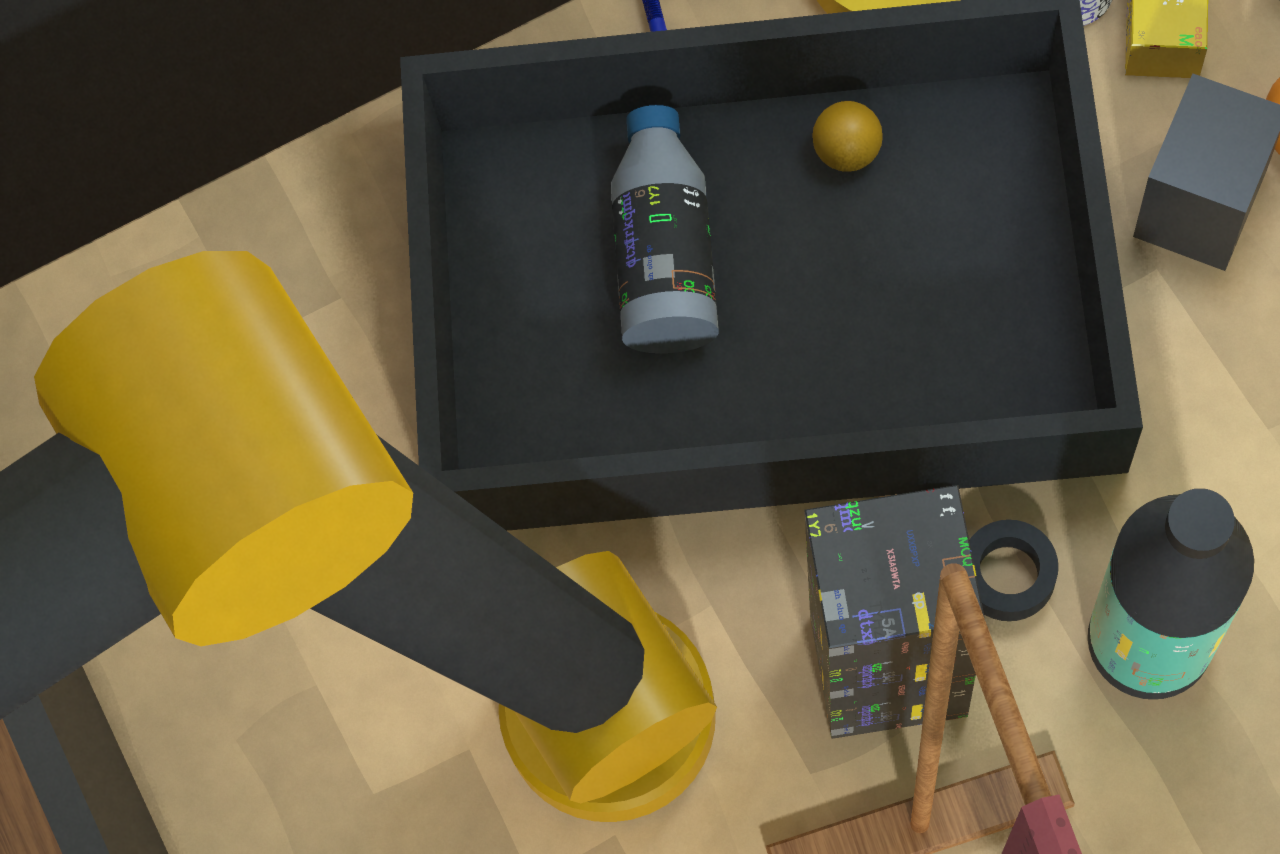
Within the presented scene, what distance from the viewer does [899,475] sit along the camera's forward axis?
1377 millimetres

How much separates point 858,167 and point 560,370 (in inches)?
8.06

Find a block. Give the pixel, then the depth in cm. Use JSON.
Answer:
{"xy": [1208, 172], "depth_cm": 137.2}

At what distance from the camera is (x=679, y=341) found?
1.43m

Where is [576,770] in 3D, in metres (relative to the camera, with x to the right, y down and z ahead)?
(-0.031, 0.168, 1.249)

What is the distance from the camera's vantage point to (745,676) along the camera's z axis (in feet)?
4.53

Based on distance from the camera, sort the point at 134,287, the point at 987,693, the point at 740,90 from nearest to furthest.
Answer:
the point at 134,287
the point at 987,693
the point at 740,90

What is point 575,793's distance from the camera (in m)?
1.26

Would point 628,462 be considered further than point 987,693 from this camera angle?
Yes

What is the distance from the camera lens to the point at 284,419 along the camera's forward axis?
0.78 metres

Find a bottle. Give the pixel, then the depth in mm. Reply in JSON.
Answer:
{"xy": [1170, 593], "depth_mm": 1207}

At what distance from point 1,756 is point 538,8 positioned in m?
0.74

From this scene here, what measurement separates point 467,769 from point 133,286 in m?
0.62

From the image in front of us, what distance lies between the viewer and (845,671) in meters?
1.23

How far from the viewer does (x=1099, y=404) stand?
4.601ft

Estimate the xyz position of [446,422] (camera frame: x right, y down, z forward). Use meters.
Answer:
(-0.105, -0.002, 1.393)

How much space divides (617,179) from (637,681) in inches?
12.82

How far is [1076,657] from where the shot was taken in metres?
1.37

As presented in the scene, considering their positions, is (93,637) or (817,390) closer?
(93,637)
